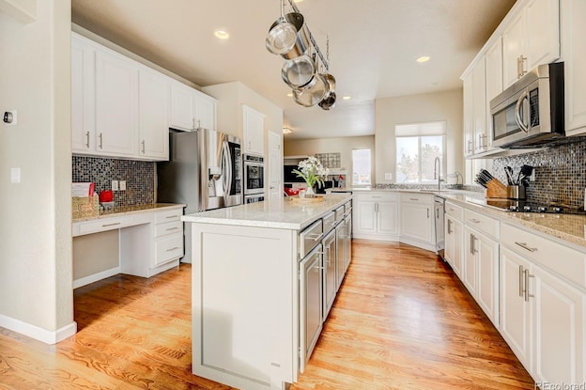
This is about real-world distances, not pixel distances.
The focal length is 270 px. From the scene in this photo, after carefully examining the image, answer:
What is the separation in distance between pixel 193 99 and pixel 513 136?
11.9ft

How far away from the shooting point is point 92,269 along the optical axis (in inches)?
115

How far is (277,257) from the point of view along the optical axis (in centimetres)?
137

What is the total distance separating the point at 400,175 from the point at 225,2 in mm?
4068

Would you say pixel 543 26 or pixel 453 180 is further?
pixel 453 180

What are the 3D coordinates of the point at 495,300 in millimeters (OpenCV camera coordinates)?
(1354, 703, 1779)

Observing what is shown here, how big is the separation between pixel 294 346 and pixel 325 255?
658 millimetres

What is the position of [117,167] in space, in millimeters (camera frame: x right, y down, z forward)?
(-2042, -318, 3129)

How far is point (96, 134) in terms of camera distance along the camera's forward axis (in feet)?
8.35

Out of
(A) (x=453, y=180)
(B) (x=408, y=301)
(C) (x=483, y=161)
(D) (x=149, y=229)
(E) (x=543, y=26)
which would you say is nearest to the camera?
(E) (x=543, y=26)

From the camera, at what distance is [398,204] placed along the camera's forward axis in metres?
4.68

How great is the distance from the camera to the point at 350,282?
287cm

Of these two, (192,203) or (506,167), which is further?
(192,203)

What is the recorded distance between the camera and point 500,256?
171cm

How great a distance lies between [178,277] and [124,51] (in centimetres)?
275

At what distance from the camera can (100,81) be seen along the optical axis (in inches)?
102

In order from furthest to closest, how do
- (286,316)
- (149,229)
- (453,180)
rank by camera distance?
(453,180) → (149,229) → (286,316)

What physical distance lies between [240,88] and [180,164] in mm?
1641

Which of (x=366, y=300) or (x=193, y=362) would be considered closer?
(x=193, y=362)

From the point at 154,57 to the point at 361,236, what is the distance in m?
4.25

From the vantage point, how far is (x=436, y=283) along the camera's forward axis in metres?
2.83

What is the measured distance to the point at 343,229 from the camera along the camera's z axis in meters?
2.64

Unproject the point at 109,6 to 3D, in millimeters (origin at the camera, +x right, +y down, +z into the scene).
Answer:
(-1624, -1671, 2367)
